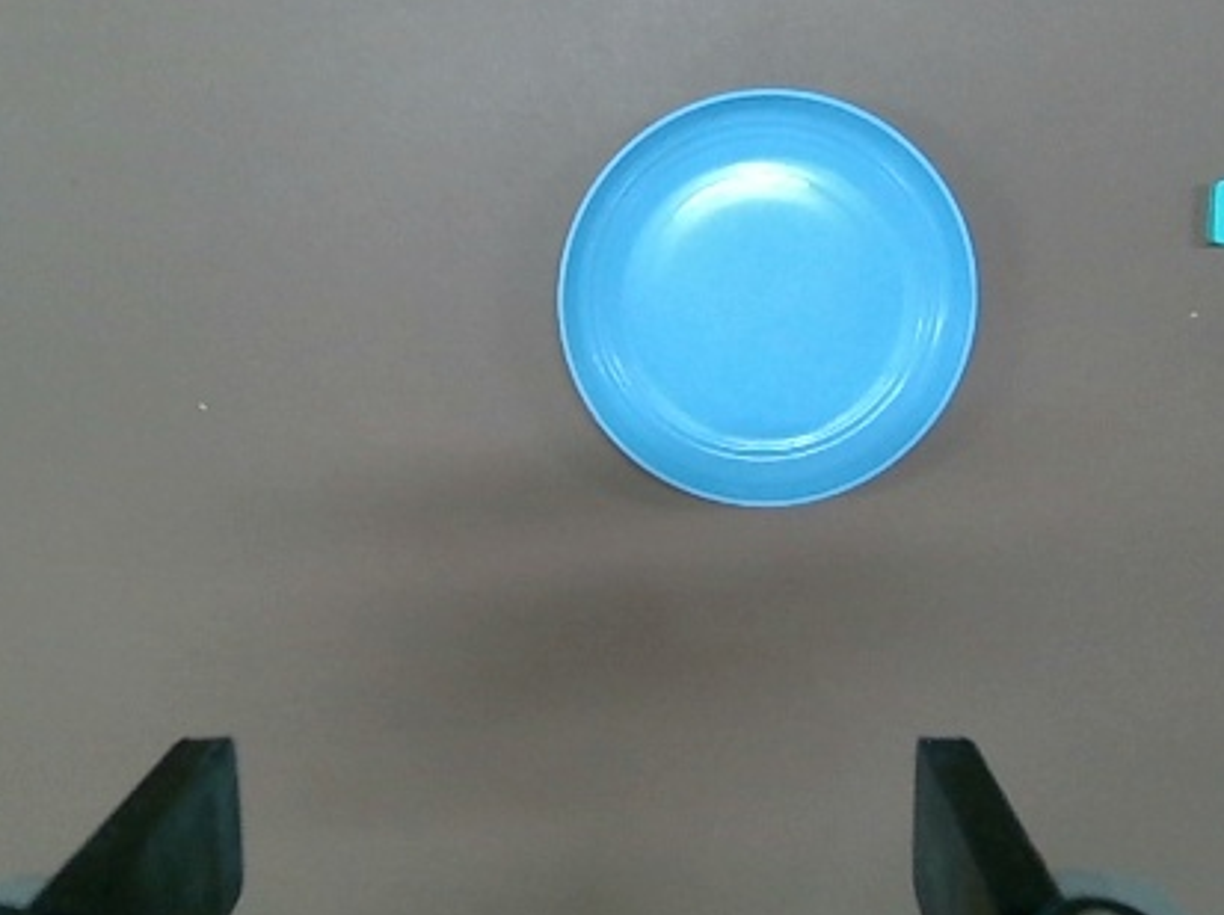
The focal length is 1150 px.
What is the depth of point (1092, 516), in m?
0.579
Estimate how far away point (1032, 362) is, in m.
0.570
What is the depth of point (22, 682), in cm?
58.6
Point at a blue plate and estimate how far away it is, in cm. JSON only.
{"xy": [766, 285], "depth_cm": 55.7}
